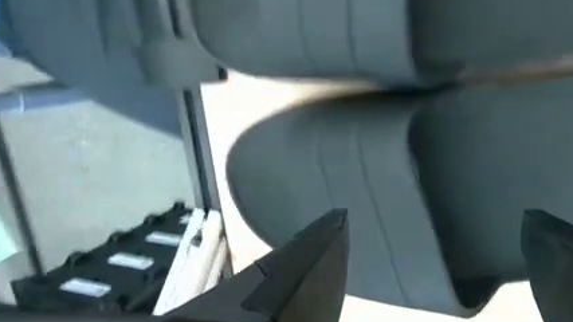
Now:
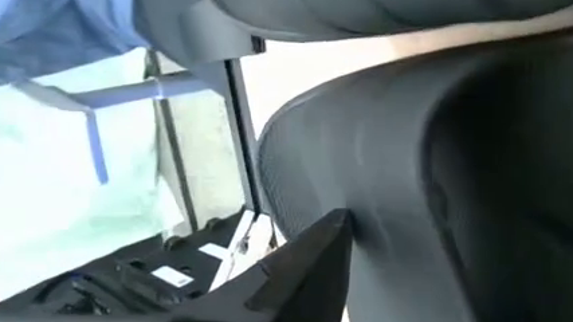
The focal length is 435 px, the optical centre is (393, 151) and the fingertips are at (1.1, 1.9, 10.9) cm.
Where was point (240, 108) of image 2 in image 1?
[197, 128]
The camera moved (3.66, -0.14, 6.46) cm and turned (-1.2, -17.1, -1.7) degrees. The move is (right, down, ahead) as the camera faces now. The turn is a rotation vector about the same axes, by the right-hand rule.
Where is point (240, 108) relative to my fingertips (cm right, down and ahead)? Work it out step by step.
In image 1: (197, 128)
Lens distortion: small
Without the rotation = (197, 128) rotated by (1.2, 17.1, 1.7) degrees = (339, 118)
Shift in x = 339 − 240 = 99 px
Pixels from centre = 339 − 393 = -54 px
Depth = (focal length × move right − pixels from centre × move ahead) / shift = (435 × 3.66 − (-54) × 6.46) / 99 = (1592.1 − (-348.84)) / 99 = 1940.94 / 99 = 19.6 cm
Right of the camera = (x − centre x) × depth / focal length = (240 − 393) × 19.6 / 435 = -6.9 cm
Down from the camera = (y − centre y) × depth / focal length = (108 − 151) × 19.6 / 435 = -1.9 cm
Offset = (right, down, depth) − fingertips = (-6.9, -1.9, 19.6) − (1.1, 1.9, 10.9) = (-8.0, -3.8, 8.7) cm
Would closing now pinch that exact spot? no
